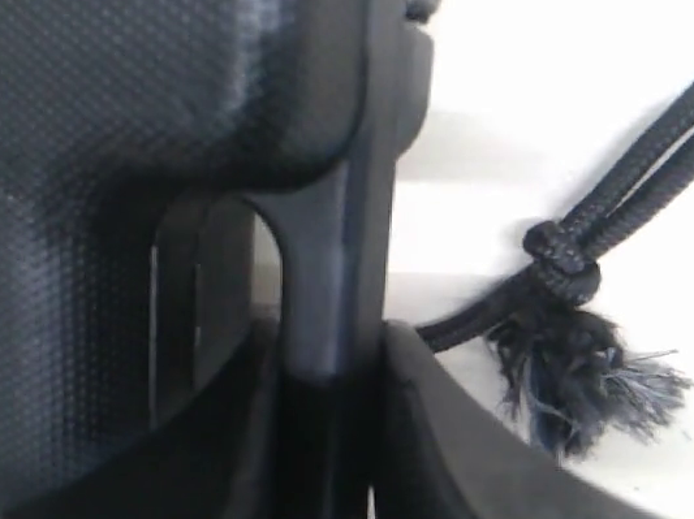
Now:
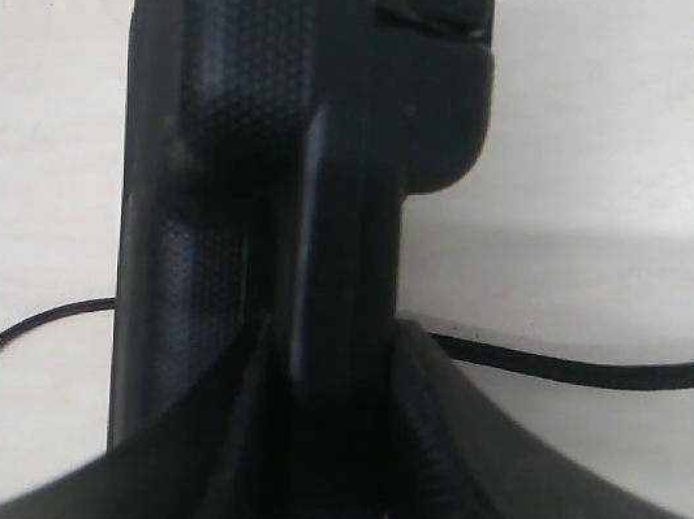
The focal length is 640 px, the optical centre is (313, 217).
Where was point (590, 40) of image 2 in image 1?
out of view
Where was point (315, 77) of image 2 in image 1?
moved
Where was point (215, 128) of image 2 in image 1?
moved
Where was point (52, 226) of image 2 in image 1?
out of view
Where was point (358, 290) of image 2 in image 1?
moved
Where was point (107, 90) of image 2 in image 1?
out of view
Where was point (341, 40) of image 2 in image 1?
moved
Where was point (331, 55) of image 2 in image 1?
moved
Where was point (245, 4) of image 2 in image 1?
moved
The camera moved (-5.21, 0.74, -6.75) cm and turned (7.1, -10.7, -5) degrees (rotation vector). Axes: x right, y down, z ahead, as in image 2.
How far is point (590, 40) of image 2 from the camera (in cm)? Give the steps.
Same point in image 1: out of view, so can't triangulate
Depth by eye ~ 24.9 cm
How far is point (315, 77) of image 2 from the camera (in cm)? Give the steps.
Same point in image 1: it moved, so can't triangulate
Depth by eye ~ 9.8 cm
